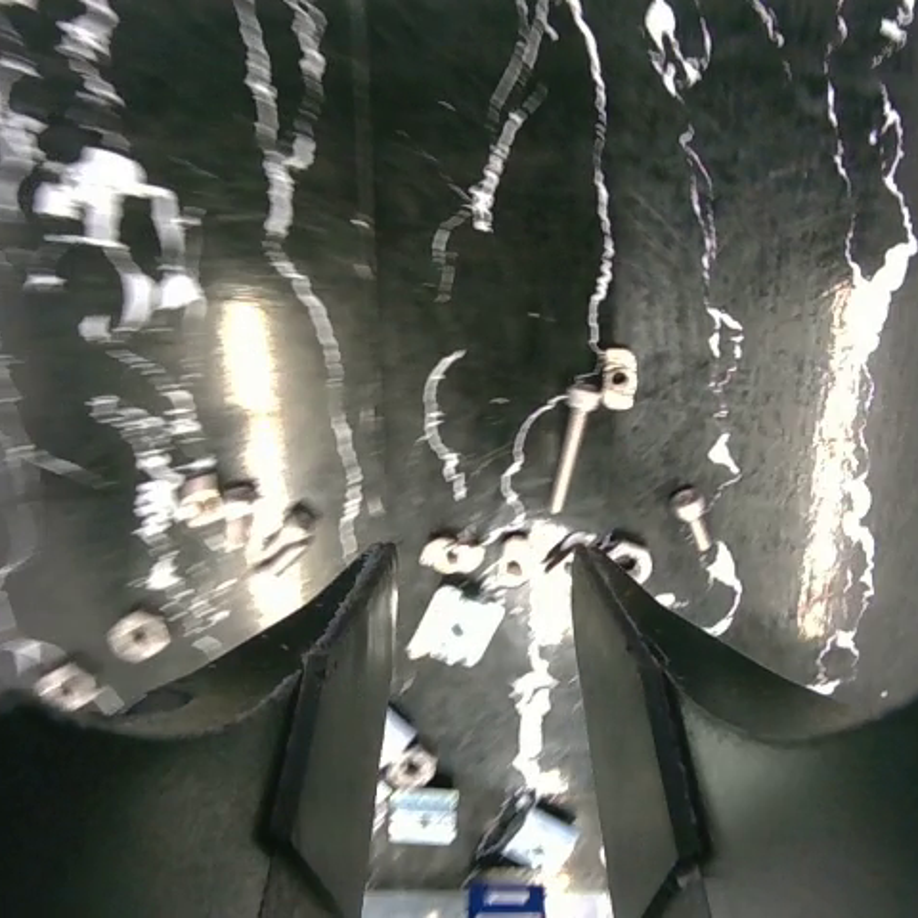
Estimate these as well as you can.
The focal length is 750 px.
Q1. Project the fingertip-to-tiny silvery screw at pixel <584, 400> vector onto the approach axis: how long is it? Use a full sentence.
A1. Depth-wise, along the approach, the tiny silvery screw at pixel <584, 400> lies in front of the fingers by 2.1 in.

Q2. Does aligning the hand with the tiny silvery screw at pixel <584, 400> involve moving right? Reply YES or NO.
A2. YES

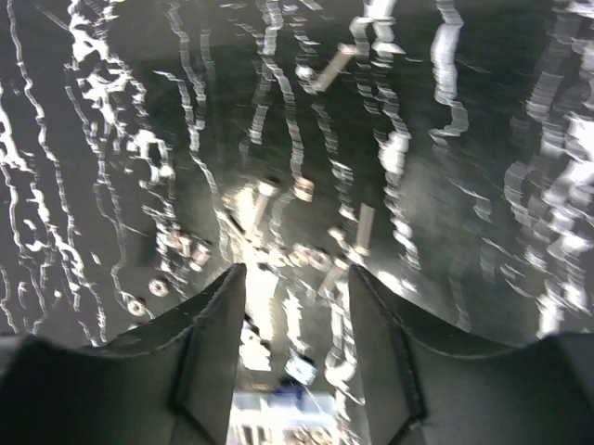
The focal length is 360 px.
Q3. Project the fingertip-to-tiny silvery screw at pixel <266, 189> vector onto the approach axis: how long is it? Use a full sentence.
A3. Depth-wise, along the approach, the tiny silvery screw at pixel <266, 189> lies in front of the fingers by 4.7 in.

Q4. Does aligning the hand with the tiny silvery screw at pixel <266, 189> involve moving right? Reply YES or NO.
A4. NO

